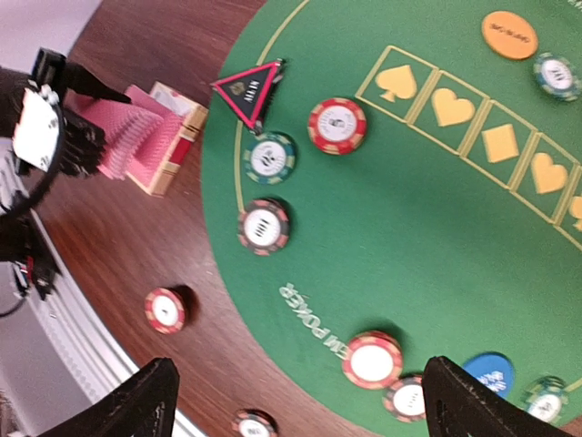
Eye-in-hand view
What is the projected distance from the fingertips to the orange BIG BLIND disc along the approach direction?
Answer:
Close to 16.4 centimeters.
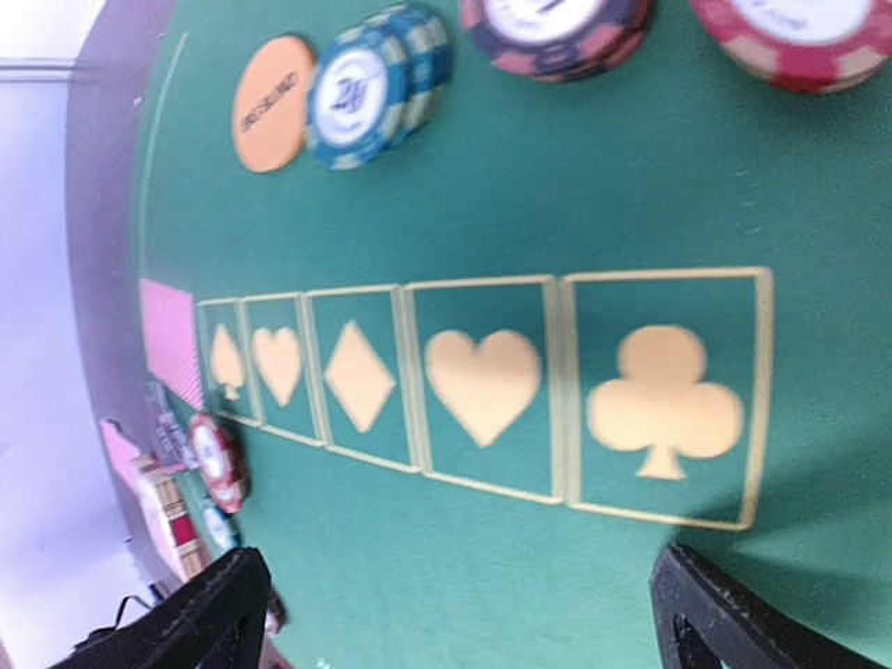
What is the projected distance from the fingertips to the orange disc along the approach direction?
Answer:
Close to 10.1 centimeters.
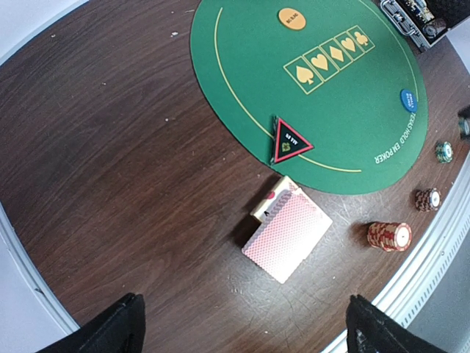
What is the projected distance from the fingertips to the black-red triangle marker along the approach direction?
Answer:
Close to 25.1 centimeters.
